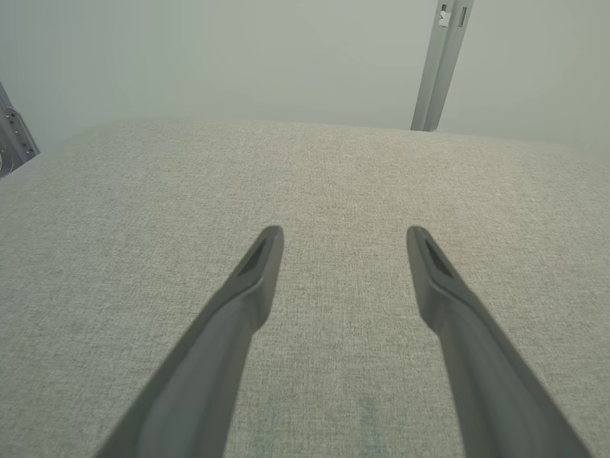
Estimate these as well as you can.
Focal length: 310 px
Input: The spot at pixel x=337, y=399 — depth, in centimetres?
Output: about 15.6 cm
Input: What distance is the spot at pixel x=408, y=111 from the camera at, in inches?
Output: about 26.2 in
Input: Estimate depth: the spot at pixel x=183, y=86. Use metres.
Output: about 0.671 m
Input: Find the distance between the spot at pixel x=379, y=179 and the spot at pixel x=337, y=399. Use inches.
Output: about 7.7 in
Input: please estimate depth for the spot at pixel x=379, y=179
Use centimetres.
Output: about 29.0 cm
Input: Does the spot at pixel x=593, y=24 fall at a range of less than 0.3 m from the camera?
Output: no
